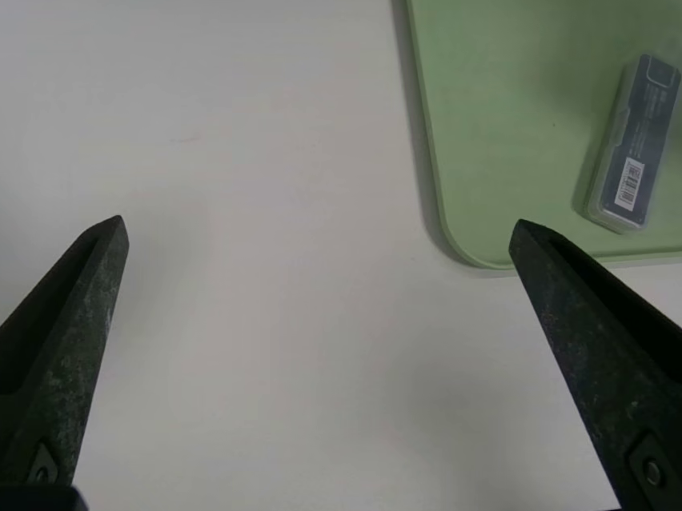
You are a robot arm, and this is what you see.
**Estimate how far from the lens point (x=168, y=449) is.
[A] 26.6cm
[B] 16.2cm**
A

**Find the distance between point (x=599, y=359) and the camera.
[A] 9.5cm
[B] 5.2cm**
A

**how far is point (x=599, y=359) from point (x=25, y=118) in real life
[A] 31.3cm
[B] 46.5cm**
A

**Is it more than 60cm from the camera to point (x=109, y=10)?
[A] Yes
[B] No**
B

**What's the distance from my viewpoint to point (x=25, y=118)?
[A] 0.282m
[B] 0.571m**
A

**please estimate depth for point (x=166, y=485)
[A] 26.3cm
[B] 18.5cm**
A

